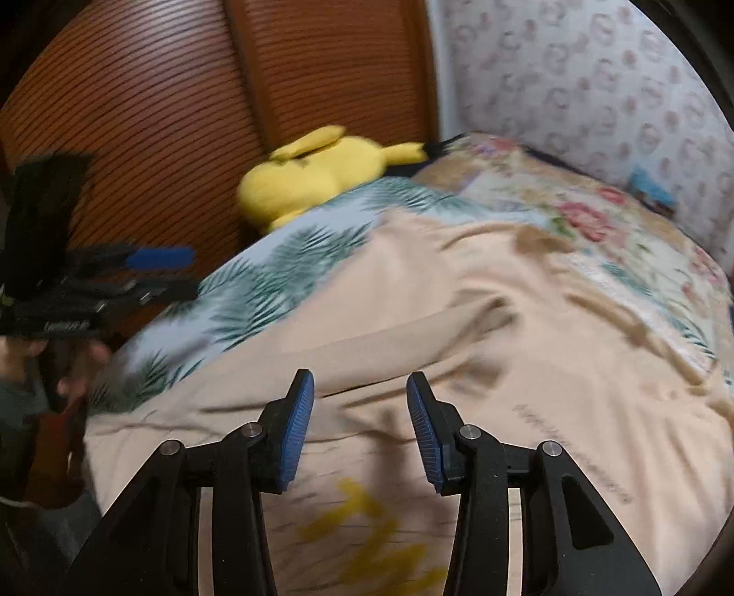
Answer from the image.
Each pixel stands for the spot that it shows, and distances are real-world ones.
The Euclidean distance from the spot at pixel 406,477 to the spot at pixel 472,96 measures 219.1 cm.
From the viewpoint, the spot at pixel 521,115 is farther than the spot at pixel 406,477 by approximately 118.7 cm.
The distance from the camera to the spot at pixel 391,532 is 10.4 cm.
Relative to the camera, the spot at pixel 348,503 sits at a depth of 11.8 cm.
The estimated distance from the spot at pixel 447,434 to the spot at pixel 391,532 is 7.7 cm.
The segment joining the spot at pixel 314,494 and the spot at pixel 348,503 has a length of 1.9 cm.
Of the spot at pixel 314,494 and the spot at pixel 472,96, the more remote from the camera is the spot at pixel 472,96.
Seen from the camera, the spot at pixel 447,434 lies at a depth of 7.8 cm.
